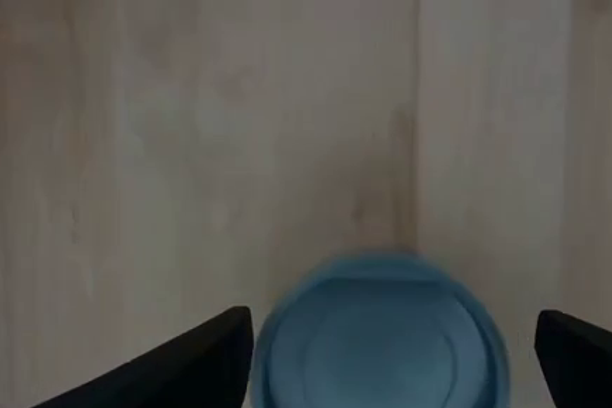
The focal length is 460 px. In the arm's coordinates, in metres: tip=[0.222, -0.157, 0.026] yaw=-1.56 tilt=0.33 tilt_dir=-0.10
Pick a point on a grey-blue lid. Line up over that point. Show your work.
Grey-blue lid: at (380, 386)
Spot straight below the gripper: (399, 327)
Offset right in the image ~ -0.005 m
Offset up in the image ~ -0.015 m
Image right, in the arm's axes = (cos(yaw), sin(yaw)) = (cos(-1.56), sin(-1.56)) = (0.011, -1.000)
Image up, in the arm's axes = (-sin(yaw), cos(yaw)) = (1.000, 0.011)
Move = offset right * image right + offset up * image up = -0.005 * (0.011, -1.000) + (-0.015) * (1.000, 0.011) = (-0.015, 0.005) m
Target = tip + move = (0.222, -0.157) + (-0.015, 0.005) = (0.207, -0.152) m
Length of the move = sqrt((-0.015)**2 + 0.005**2) = 0.016 m
Lined up already (within 0.02 m)? 0.016 < 0.02, so yes
